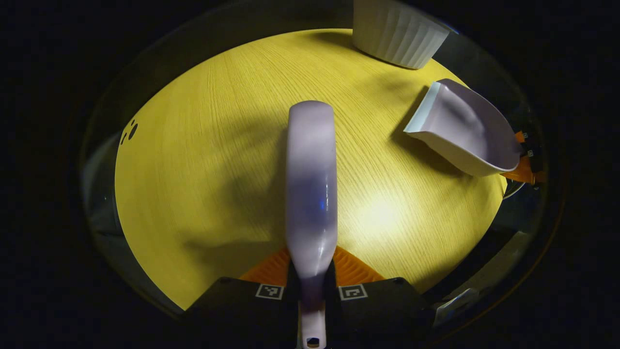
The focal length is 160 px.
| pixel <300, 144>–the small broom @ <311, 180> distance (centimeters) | 3.2 |
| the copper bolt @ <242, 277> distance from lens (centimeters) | not in this picture |
